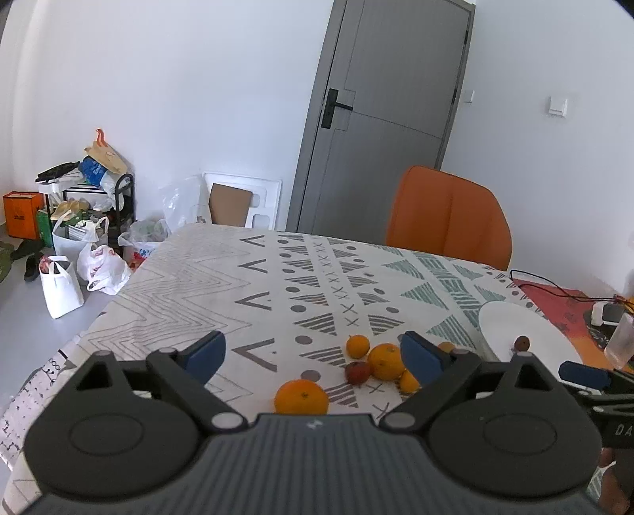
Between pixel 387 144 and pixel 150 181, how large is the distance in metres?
1.462

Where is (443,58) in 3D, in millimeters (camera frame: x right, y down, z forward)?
(805, -1288, 1375)

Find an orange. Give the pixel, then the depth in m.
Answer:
[302, 396], 0.211 m

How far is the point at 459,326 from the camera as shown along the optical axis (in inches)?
15.15

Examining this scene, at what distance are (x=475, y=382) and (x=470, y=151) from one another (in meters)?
1.713

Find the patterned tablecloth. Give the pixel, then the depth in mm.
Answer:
(245, 277), 393 mm

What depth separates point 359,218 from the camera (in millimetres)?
1833

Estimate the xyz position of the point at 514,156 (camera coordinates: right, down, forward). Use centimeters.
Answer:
(93.6, -50.8, 108.4)

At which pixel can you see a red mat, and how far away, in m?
(554, 301), 0.562 m

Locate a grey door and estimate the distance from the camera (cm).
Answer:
(388, 119), 155.6 cm

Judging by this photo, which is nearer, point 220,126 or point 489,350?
point 489,350

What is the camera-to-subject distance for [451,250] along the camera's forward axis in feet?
2.875

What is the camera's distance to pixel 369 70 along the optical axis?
1.405 m

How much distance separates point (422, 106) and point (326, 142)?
0.648m

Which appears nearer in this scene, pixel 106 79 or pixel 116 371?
pixel 116 371

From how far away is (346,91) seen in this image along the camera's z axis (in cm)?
145.7

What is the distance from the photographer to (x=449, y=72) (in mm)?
1422

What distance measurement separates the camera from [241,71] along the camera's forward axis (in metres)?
1.339

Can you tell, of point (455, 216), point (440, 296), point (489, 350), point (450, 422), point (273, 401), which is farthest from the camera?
point (455, 216)

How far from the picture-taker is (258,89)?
1406 mm

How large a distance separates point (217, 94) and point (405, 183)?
1.236m

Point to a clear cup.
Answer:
[622, 336]
